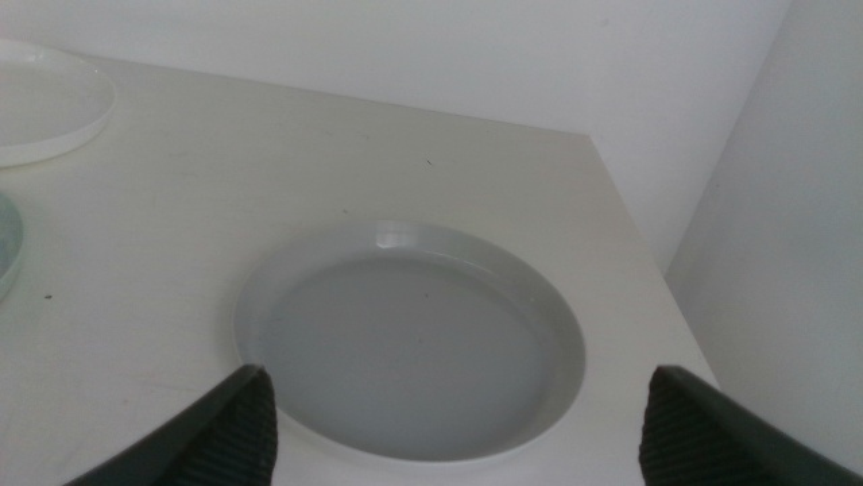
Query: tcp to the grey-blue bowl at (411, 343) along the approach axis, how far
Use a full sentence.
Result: Looking down the gripper's axis, the fingertips are behind the grey-blue bowl at (411, 343) by 197 millimetres.
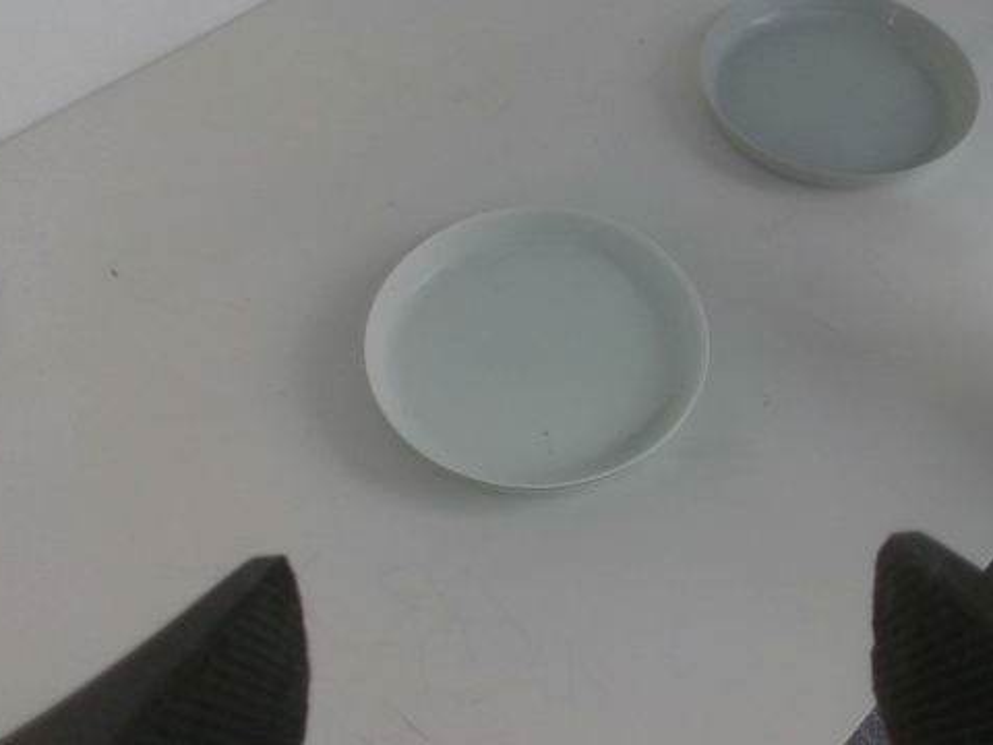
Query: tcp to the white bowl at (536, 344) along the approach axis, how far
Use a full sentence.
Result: Looking down the gripper's axis, the fingertips are behind the white bowl at (536, 344) by 405 millimetres.
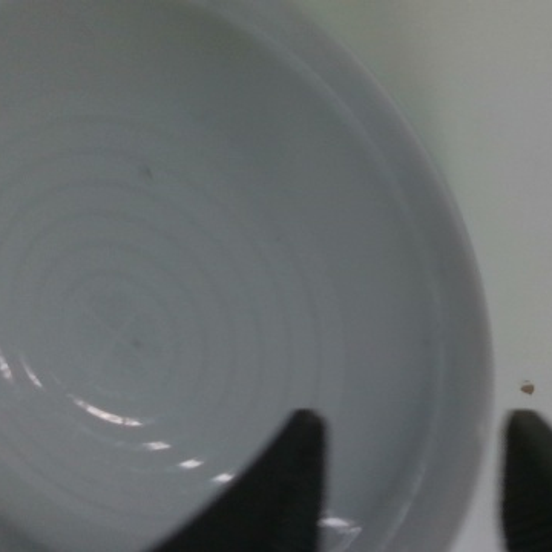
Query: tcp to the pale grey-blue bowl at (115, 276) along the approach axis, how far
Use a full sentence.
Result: Looking down the gripper's axis, the fingertips are behind the pale grey-blue bowl at (115, 276) by 60 millimetres.
